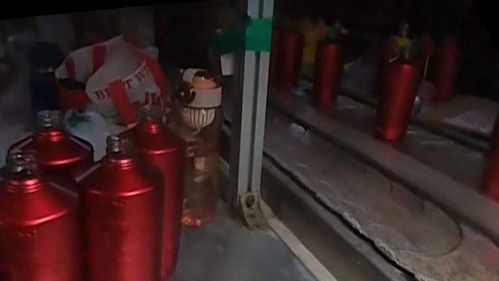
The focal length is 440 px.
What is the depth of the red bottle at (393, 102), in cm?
119.0
